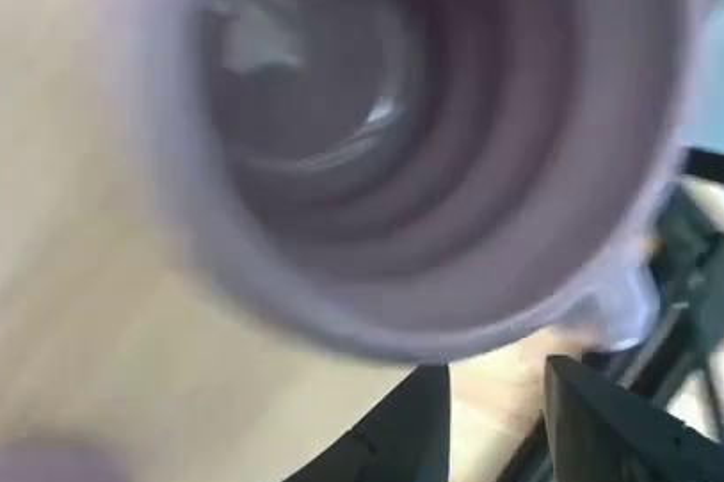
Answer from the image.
To center the ribbed lavender mug at [401, 112] on the gripper's axis, what sideways and vertical motion is required? Answer in a sentence.
You'd go 2.2 centimeters to the left and 4.2 centimeters up.
From this vantage point, how far off is the ribbed lavender mug at [401, 112]? Answer in a sentence.
The ribbed lavender mug at [401, 112] sits about 16.8 centimeters away.
